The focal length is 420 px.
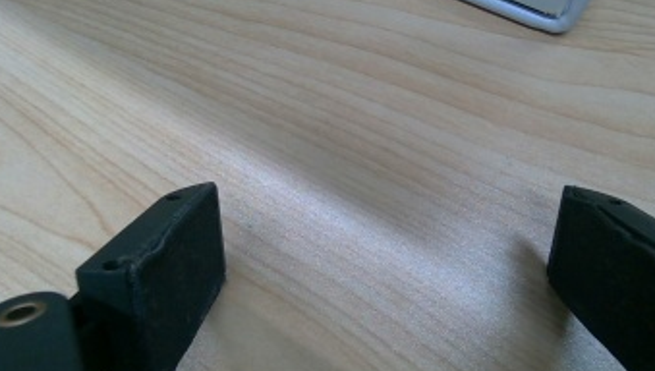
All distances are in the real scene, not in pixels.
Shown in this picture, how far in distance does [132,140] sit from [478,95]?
10.2 cm

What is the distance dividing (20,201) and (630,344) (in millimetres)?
142

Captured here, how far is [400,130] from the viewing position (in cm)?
12.0

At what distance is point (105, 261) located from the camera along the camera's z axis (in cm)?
6.5

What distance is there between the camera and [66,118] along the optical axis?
0.420 ft

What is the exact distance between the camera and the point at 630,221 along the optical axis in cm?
6.8

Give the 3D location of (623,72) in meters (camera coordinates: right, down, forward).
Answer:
(0.093, -0.036, 0.127)

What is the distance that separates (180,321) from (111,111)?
8.1cm

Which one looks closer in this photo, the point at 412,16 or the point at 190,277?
the point at 190,277

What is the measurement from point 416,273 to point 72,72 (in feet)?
0.40

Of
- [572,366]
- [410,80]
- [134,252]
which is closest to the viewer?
[134,252]

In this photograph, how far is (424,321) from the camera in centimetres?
9.5

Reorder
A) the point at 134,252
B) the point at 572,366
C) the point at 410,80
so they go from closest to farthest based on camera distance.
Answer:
1. the point at 134,252
2. the point at 572,366
3. the point at 410,80

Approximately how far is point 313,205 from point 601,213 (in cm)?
6.5

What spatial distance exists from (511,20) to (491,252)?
8.4 cm

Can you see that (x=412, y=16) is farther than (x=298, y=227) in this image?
Yes

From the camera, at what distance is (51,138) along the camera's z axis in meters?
0.12

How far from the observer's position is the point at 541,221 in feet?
0.34

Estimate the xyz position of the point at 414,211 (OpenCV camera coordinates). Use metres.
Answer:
(0.023, 0.007, 0.108)

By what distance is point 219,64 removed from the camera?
0.14 metres

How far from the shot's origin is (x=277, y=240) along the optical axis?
4.19 inches

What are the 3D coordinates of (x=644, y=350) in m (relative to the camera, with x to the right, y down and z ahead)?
(0.050, 0.026, 0.063)
